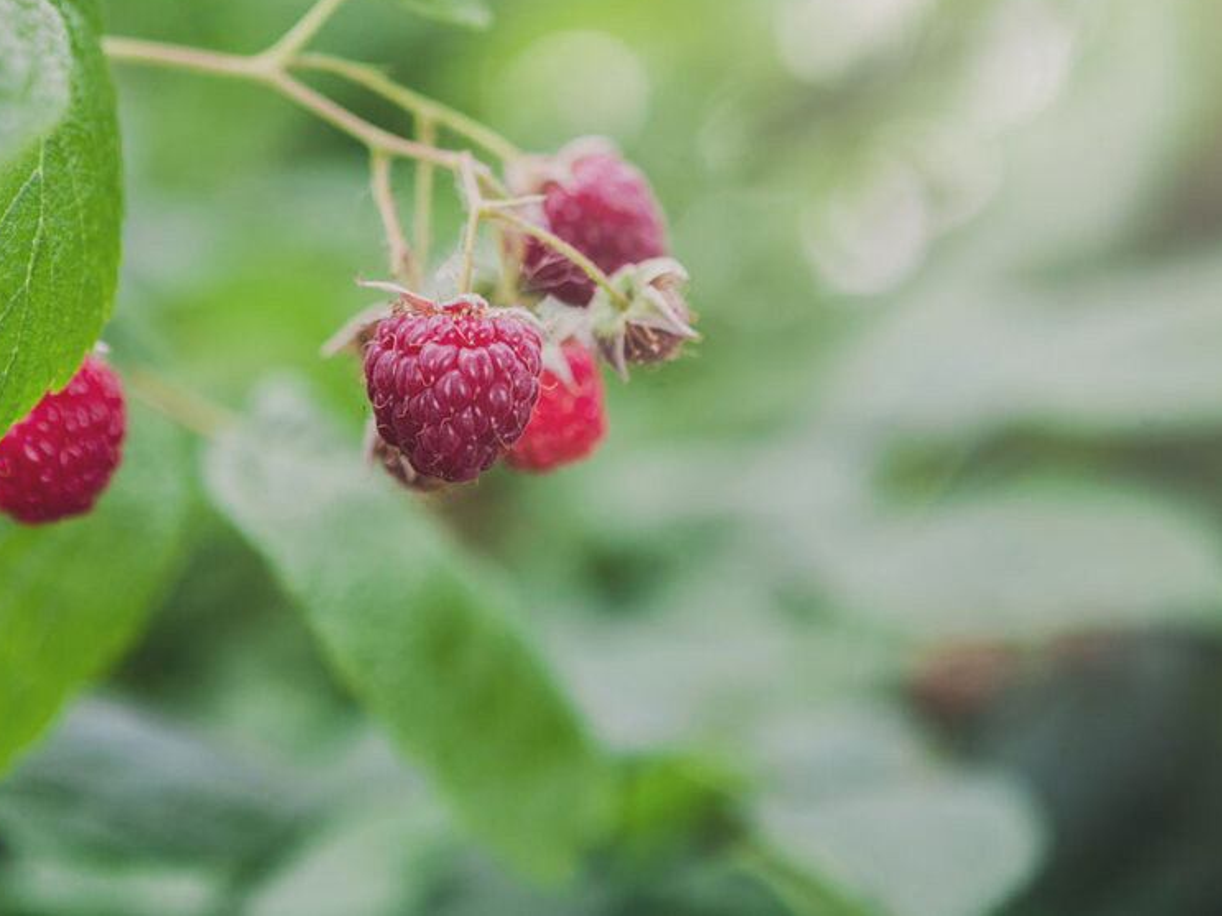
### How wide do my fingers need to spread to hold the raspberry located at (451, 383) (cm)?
It's about 2 centimeters across.

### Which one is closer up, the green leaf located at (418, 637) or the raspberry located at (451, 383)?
Going with the raspberry.

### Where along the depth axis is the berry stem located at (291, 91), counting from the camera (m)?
Approximately 0.20 meters.

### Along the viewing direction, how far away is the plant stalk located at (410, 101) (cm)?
Maybe 20 centimeters.

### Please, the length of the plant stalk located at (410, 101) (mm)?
Looks like 26 millimeters.

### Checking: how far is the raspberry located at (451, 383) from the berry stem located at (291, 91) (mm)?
Approximately 40 millimeters.

